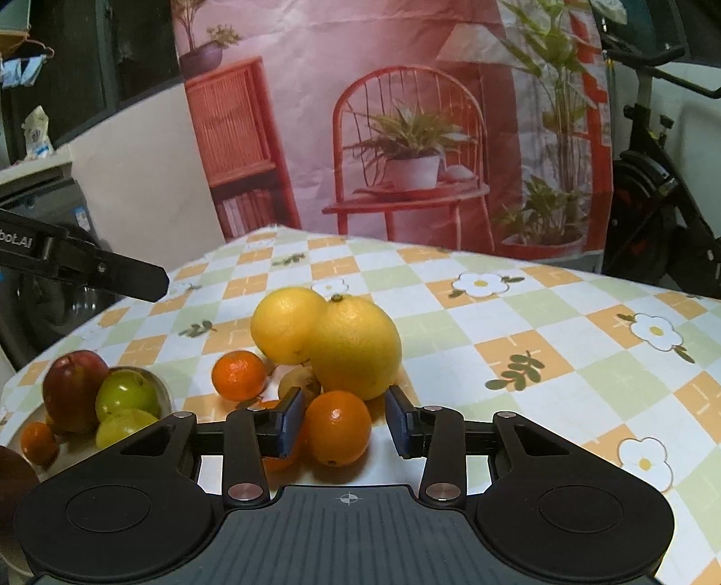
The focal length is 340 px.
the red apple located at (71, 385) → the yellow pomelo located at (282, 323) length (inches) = 6.5
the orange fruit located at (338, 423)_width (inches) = 1.3
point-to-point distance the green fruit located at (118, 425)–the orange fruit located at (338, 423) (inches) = 4.7
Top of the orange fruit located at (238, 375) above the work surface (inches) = 1.1
